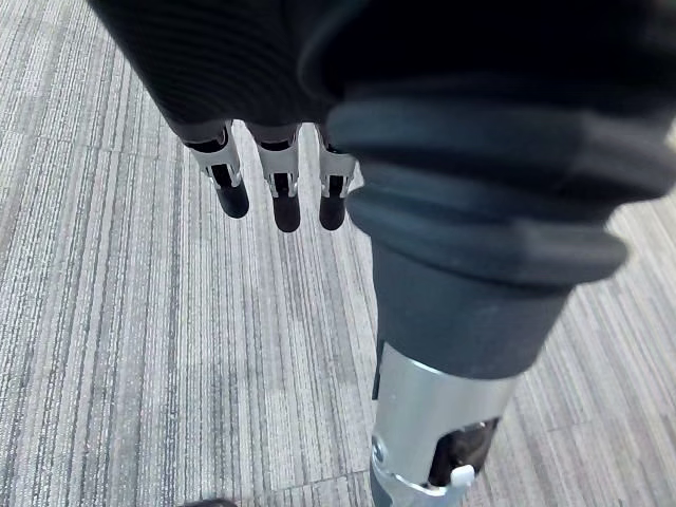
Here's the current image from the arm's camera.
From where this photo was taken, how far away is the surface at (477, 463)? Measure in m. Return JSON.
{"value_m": 0.087}
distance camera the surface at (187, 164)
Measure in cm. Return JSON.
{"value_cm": 43.9}
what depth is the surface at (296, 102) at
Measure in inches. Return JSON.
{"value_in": 2.9}
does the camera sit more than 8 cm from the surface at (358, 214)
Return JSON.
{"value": false}
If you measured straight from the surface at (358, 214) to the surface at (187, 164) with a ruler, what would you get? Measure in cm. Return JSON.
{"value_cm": 45.3}
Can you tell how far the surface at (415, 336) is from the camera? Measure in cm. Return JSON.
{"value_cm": 6.6}
